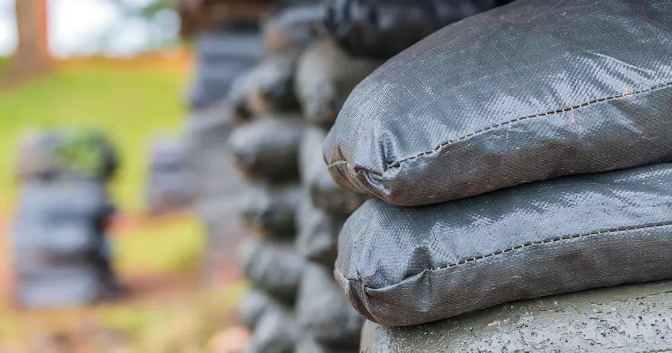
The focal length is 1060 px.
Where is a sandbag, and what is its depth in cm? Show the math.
Position in the image: (323, 178)
Opposite edges: (302, 136), (344, 215)
Span in the image = sqrt((344 - 302)^2 + (215 - 136)^2) = 89 px
True span ≈ 17.9 cm
Distance = focal length * true span / span in the image = 1060 * 17.9 / 89 = 213.2 cm
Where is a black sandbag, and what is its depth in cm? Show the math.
Position in the image: (327, 80)
Opposite edges: (307, 119), (343, 52)
Span in the image = sqrt((343 - 307)^2 + (119 - 52)^2) = 76 px
True span ≈ 15.6 cm
Distance = focal length * true span / span in the image = 1060 * 15.6 / 76 = 217.6 cm
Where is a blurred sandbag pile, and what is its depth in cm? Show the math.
Position in the image: (215, 134)
Opposite edges: (209, 279), (225, 23)
Span in the image = sqrt((225 - 209)^2 + (279 - 23)^2) = 256 px
True span ≈ 110.2 cm
Distance = focal length * true span / span in the image = 1060 * 110.2 / 256 = 456.3 cm
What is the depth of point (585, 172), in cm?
162.5
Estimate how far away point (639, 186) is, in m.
1.617
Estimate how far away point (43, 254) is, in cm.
450.4
